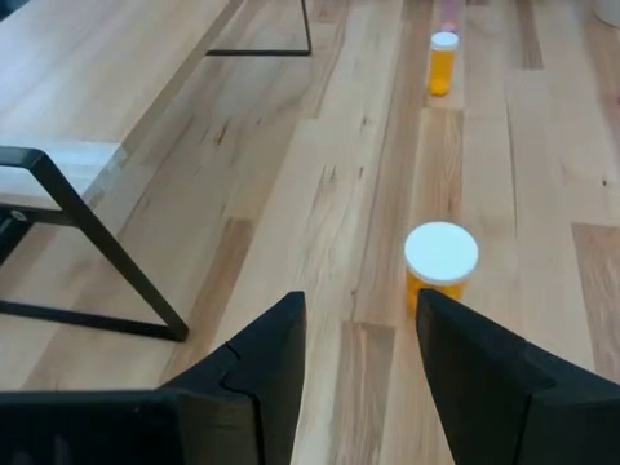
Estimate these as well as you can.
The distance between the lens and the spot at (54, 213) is 21.0 cm.
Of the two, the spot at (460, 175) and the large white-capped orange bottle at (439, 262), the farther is the spot at (460, 175).
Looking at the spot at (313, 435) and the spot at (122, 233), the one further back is the spot at (122, 233).
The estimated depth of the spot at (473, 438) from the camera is 7.4 cm.
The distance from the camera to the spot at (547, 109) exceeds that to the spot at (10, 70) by 12.8 cm.
